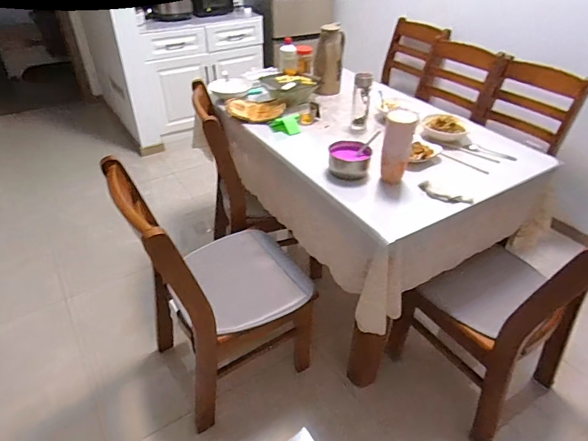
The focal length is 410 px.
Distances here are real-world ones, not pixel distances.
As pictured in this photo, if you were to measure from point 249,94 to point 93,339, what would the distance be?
47.96 inches

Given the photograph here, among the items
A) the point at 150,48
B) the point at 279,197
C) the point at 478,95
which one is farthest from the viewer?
the point at 150,48

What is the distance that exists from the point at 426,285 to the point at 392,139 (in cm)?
65.6

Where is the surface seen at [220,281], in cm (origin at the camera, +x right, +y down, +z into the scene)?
(-25.4, 21.0, 140.3)

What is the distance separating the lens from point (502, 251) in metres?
1.49

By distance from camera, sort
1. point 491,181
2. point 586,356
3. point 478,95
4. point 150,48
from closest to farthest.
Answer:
point 491,181, point 586,356, point 478,95, point 150,48

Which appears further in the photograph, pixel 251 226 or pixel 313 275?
pixel 313 275

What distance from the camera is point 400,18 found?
2.61 metres

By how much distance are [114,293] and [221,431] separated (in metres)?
0.82

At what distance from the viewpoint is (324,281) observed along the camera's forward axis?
190.5cm

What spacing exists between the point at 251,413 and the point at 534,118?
1.82 meters

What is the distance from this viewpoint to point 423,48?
2572mm

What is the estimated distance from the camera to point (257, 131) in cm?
150.4

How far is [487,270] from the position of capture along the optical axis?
1.51 meters

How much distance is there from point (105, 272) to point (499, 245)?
5.585 feet

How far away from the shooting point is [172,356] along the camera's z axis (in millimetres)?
1579

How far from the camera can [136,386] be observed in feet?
4.76

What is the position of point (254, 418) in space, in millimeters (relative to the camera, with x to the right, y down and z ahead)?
(-144, 716, 1470)

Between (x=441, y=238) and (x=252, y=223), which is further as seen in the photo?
(x=252, y=223)

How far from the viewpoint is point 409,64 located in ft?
8.80

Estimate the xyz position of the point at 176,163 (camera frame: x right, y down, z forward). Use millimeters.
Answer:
(-785, -383, 2719)

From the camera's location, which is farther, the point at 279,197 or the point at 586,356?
the point at 586,356

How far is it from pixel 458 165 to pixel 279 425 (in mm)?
1125
